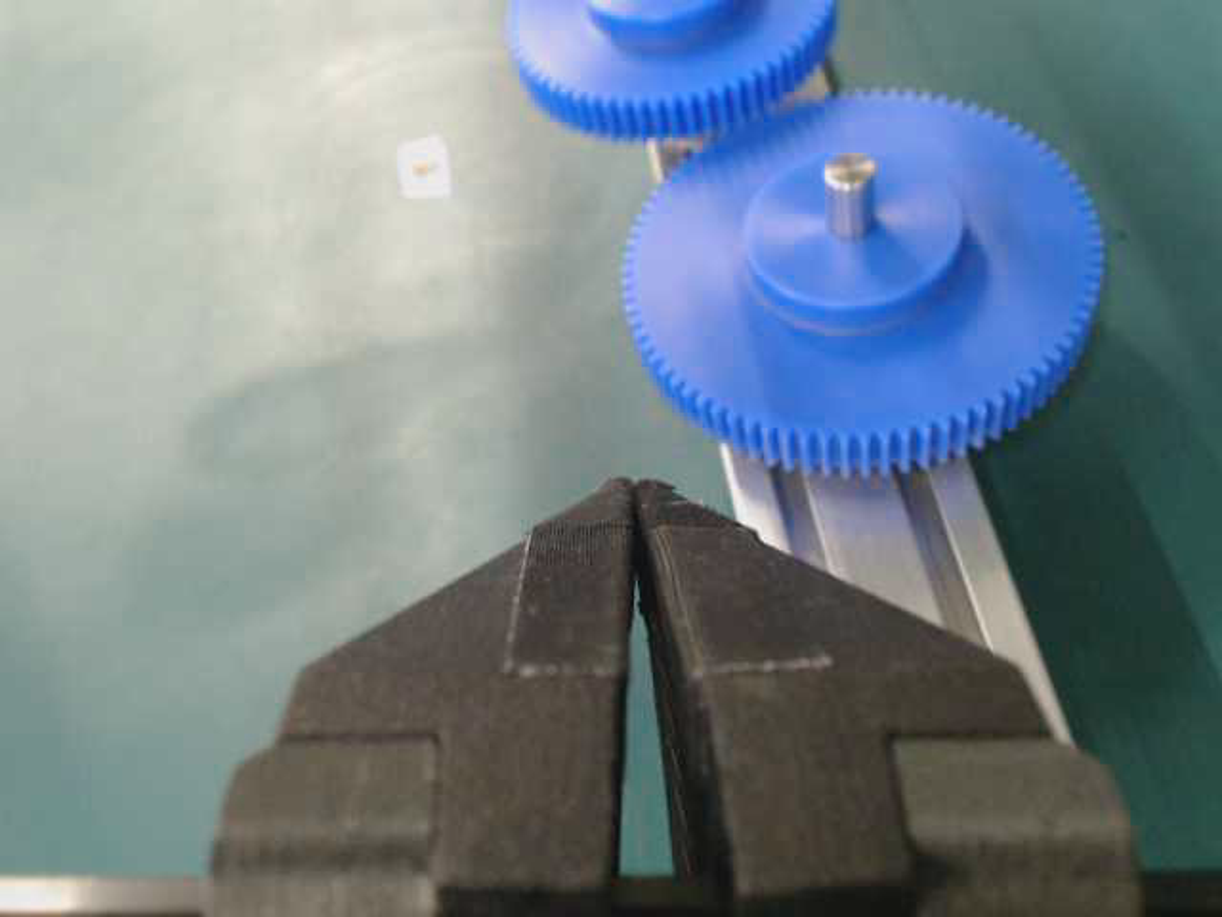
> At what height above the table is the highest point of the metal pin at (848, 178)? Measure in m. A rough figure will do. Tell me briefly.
Its top is 0.08 metres up.
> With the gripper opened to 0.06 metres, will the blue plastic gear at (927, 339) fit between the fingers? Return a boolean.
false
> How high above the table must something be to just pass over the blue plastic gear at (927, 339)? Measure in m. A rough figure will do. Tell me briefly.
It reaches 0.06 metres.
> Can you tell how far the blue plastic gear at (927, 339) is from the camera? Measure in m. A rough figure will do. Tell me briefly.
0.30 metres from the camera.
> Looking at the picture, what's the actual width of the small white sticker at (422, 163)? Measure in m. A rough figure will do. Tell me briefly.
It's about 0.02 metres across.
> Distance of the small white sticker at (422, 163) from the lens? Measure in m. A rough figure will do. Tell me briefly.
0.44 metres or so.
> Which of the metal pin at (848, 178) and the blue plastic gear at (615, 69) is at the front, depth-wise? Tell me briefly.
The closer one is the metal pin.
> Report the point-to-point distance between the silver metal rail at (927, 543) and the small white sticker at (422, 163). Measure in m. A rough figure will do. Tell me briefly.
approx 0.23 metres
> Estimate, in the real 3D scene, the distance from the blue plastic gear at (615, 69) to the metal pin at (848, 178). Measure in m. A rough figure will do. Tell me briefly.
That's roughly 0.09 metres.
